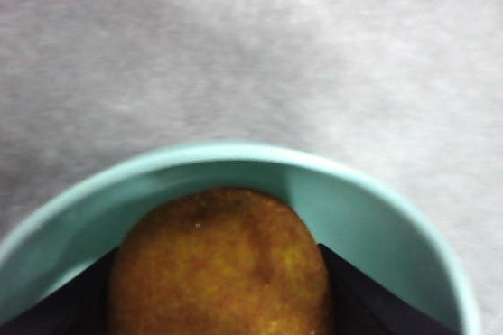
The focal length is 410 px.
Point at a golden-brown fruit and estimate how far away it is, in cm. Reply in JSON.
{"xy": [220, 292], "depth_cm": 8.3}
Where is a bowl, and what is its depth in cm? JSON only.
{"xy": [359, 218], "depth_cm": 14.5}
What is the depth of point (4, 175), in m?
0.132
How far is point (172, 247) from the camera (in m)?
0.090
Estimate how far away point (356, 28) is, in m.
0.131
